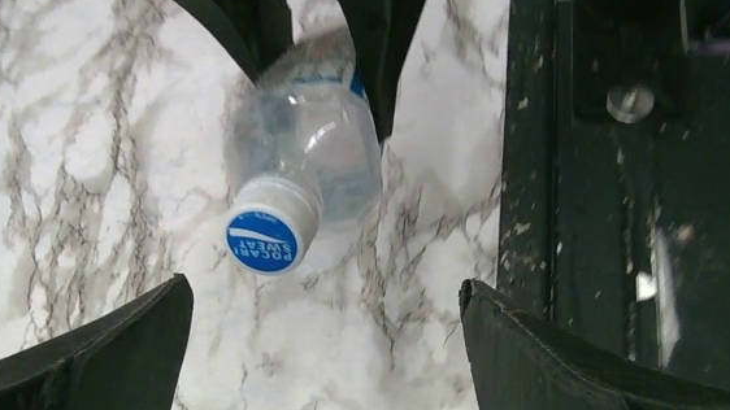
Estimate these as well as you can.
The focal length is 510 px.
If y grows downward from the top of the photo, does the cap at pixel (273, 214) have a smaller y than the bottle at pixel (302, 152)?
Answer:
No
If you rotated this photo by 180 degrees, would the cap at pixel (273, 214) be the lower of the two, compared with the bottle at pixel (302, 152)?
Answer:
No
